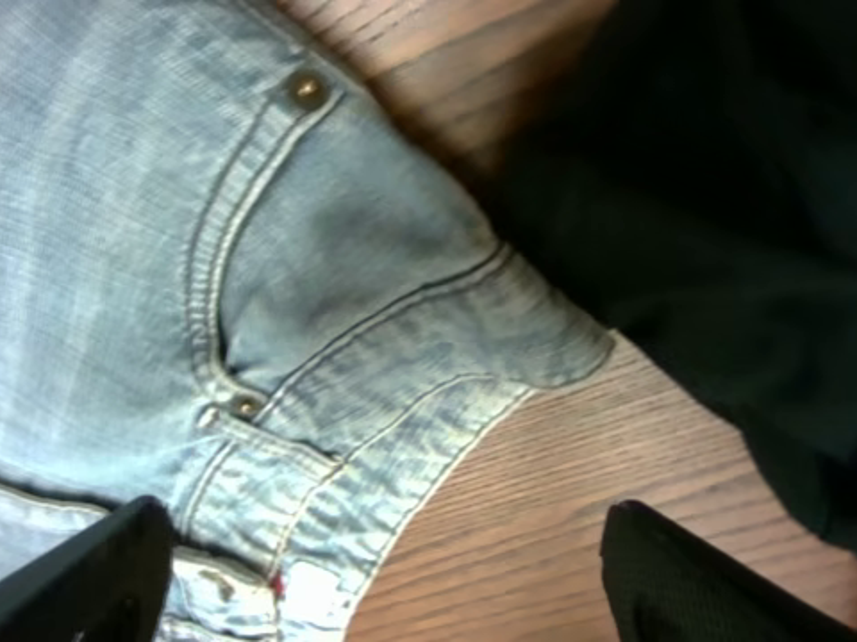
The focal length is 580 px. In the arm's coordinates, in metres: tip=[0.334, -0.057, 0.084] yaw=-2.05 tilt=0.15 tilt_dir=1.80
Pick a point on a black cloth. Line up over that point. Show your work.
Black cloth: pixel (725, 204)
Spot straight below the gripper: (420, 301)
Error right in the image ≈ 0.065 m
Error up in the image ≈ 0.038 m
Image right, in the arm's axes = (cos(yaw), sin(yaw)) = (cos(-2.05), sin(-2.05)) = (-0.461, -0.887)
Image up, in the arm's axes = (-sin(yaw), cos(yaw)) = (0.887, -0.461)
Move = error right · image right + error up · image up = 0.065 · (-0.461, -0.887) + 0.038 · (0.887, -0.461) = (0.004, -0.075) m
Goal = tip + move = (0.334, -0.057) + (0.004, -0.075) = (0.338, -0.132) m
Distance to move = √(0.004² + (-0.075)²) = 0.075 m
Lined up already (within 0.02 m)? 0.075 ≥ 0.02, so no
